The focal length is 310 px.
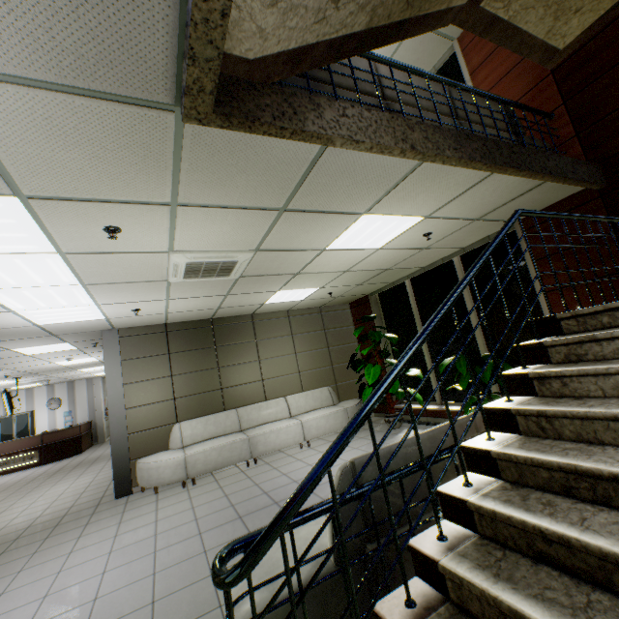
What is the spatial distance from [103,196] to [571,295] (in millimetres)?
5665

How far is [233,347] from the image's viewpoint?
7520mm

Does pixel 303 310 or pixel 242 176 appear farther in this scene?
pixel 303 310

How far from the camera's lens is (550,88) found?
4336 mm

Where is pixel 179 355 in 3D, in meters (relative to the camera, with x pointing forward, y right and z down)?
(6.97, -2.93, 1.03)

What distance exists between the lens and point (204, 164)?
2.24 m

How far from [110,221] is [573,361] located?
3.79 metres

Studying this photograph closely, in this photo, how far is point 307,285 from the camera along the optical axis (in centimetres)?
622

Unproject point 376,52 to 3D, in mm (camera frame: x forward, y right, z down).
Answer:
(5422, 1178, -4498)

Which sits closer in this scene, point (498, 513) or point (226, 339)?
point (498, 513)

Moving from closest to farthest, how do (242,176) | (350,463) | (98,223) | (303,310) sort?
(350,463), (242,176), (98,223), (303,310)

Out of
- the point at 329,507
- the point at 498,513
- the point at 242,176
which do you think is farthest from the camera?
the point at 242,176

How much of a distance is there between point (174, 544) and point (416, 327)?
5923 millimetres

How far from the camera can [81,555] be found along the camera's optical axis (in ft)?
12.7

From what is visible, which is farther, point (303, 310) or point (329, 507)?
point (303, 310)

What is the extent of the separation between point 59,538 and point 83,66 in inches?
239

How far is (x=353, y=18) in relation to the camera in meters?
2.11

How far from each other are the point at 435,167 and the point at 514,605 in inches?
119

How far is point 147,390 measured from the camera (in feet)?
21.5

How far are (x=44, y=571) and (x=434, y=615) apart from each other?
4.66 metres

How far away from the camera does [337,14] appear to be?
1.95 meters

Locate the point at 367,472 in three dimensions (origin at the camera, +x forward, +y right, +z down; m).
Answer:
(1.99, 0.37, 1.05)

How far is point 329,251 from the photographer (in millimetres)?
4547
